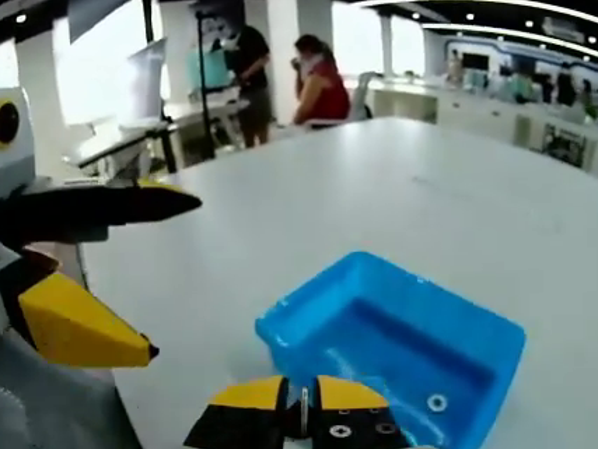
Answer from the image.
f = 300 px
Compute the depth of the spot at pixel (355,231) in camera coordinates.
Around 39.4 cm.
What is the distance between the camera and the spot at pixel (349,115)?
It's roughly 178.5 cm from the lens.
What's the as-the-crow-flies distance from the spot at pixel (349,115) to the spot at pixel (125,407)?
Just about 187.3 cm.
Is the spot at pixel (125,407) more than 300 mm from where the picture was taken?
No
